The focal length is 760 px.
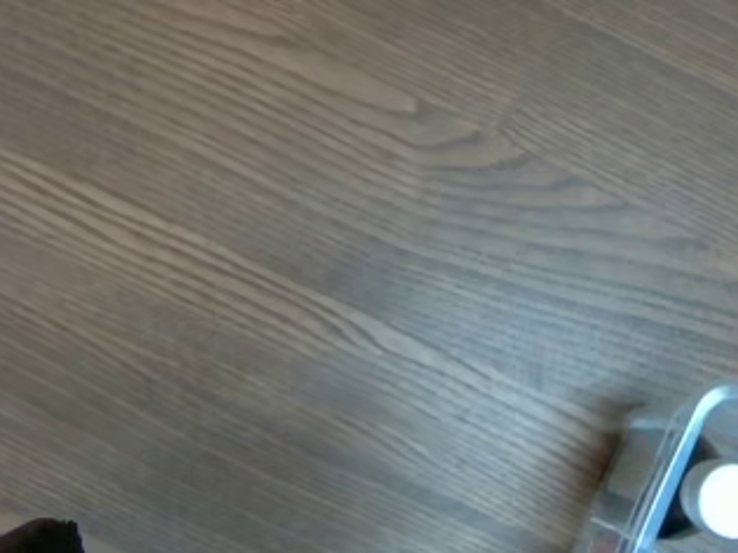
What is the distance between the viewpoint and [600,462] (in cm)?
40.7

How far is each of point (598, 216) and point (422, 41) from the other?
14.2 centimetres

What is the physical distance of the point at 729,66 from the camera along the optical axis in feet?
1.45

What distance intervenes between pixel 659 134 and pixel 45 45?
34.7 centimetres

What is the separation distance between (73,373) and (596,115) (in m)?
0.32

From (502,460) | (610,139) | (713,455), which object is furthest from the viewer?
(610,139)

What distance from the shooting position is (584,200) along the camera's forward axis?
428mm

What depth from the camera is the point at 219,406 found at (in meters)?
0.41

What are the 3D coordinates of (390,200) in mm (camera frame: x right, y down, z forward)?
(13, -42, 425)

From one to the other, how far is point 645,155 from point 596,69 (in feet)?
0.19

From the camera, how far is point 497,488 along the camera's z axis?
0.40 meters

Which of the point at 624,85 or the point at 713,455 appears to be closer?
the point at 713,455

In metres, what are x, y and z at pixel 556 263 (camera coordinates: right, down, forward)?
(0.106, -0.007, 0.422)

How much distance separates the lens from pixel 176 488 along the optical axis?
40.0 centimetres

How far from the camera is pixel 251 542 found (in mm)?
397

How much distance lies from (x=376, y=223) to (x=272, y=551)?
0.595 ft

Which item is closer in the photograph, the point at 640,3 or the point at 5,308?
the point at 5,308

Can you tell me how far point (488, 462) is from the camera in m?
0.41

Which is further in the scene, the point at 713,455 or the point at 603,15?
the point at 603,15

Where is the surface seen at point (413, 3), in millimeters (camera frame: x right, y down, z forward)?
(27, -157, 442)

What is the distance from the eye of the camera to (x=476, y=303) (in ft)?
1.37

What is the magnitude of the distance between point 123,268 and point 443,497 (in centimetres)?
20.9

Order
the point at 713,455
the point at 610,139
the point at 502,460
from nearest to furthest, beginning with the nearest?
the point at 713,455, the point at 502,460, the point at 610,139
